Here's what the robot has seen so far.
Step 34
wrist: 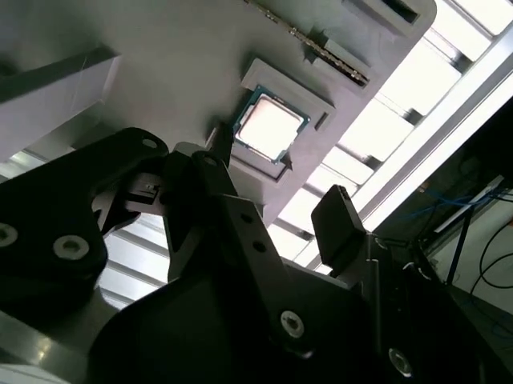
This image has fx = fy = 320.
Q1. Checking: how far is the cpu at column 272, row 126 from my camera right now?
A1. 0.192 meters

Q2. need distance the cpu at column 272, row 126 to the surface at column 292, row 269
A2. 0.121 meters

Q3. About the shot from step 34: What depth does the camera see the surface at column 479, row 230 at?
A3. 1.154 meters

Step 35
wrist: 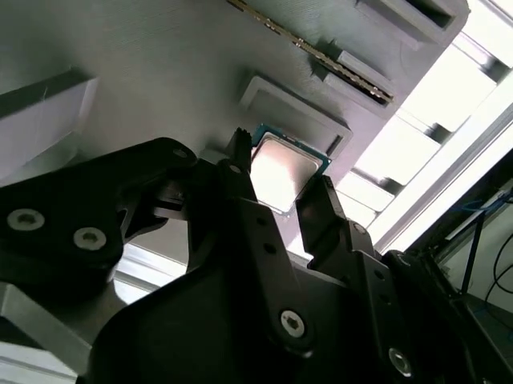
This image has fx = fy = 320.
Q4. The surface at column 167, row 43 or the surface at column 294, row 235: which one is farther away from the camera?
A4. the surface at column 294, row 235

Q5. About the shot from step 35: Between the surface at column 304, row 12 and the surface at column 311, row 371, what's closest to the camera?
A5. the surface at column 311, row 371

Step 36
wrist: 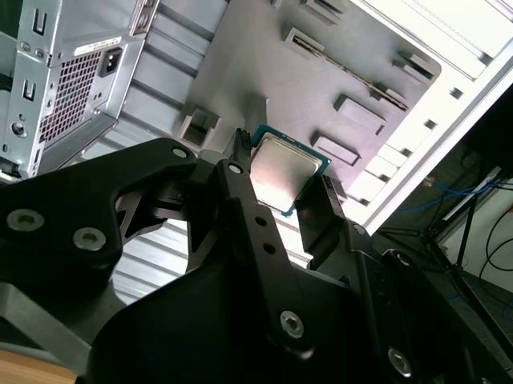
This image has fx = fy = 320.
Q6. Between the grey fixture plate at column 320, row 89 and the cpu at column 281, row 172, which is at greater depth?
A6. the grey fixture plate

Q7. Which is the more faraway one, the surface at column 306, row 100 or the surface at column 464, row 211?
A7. the surface at column 464, row 211

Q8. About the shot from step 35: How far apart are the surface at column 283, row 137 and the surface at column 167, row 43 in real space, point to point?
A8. 0.072 meters

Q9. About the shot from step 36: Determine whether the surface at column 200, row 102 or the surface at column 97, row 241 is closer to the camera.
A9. the surface at column 97, row 241

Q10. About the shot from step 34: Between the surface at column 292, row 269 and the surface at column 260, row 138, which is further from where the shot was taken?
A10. the surface at column 260, row 138

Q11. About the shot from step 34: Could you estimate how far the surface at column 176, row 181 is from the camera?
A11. 0.109 meters

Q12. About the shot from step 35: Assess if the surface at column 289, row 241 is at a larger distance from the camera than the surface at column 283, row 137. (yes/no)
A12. yes

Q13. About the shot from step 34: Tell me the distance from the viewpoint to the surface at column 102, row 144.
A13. 0.096 meters

